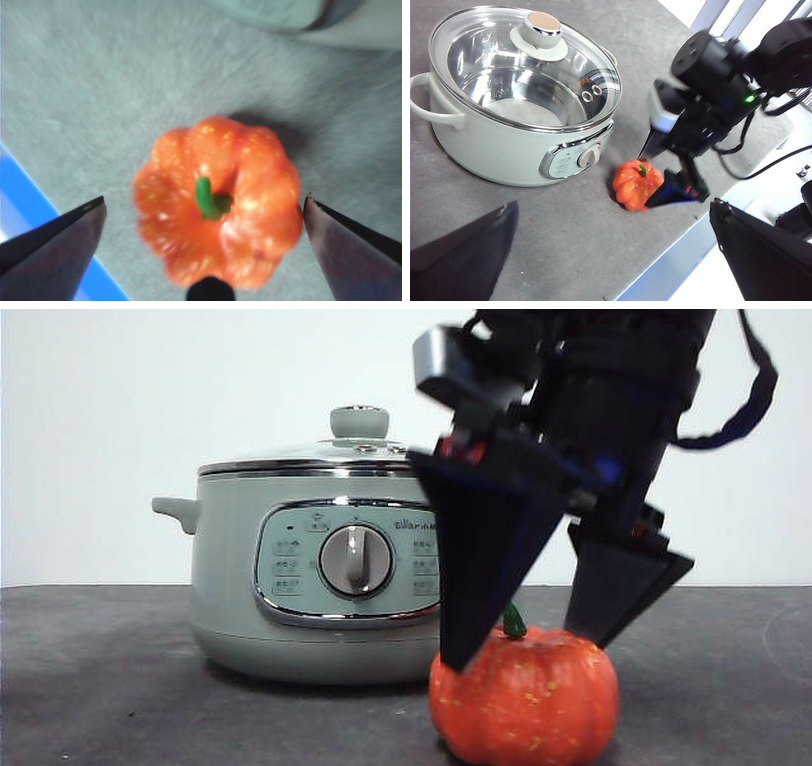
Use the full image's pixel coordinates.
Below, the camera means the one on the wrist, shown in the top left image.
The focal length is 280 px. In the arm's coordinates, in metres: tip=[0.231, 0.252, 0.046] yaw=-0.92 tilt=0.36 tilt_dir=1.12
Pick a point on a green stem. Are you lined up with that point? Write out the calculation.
Green stem: at (209, 199)
Spot straight below the gripper: (205, 204)
Gap right in the image ≈ 0.005 m
Gap up in the image ≈ 0.009 m
Image right, in the arm's axes = (cos(yaw), sin(yaw)) = (cos(-0.92), sin(-0.92)) = (0.606, -0.796)
Image up, in the arm's axes = (-sin(yaw), cos(yaw)) = (0.796, 0.606)
Move = gap right × image right + gap up × image up = 0.005 × (0.606, -0.796) + 0.009 × (0.796, 0.606) = (0.010, 0.001) m
Target = tip + move = (0.231, 0.252) + (0.010, 0.001) = (0.241, 0.253) m
Length of the move = √(0.010² + 0.001²) = 0.010 m
Lined up (within 0.02 m)? 0.010 < 0.02, so yes
